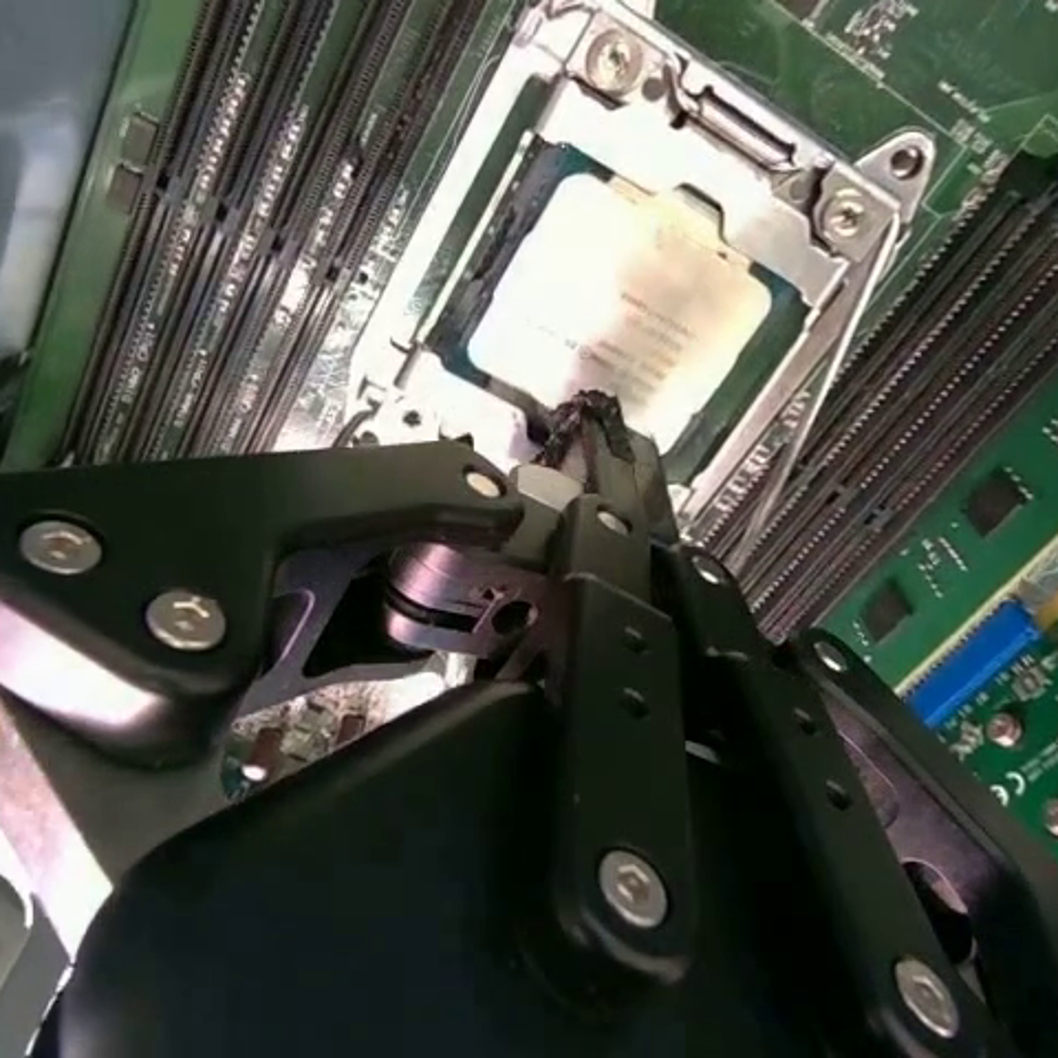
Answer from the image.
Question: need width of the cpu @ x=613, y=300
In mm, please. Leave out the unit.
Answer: 43

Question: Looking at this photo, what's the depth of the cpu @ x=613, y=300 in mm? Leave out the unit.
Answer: 151

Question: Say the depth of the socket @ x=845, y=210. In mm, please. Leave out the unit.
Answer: 146

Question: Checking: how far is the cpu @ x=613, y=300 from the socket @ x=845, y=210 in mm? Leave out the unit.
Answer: 41

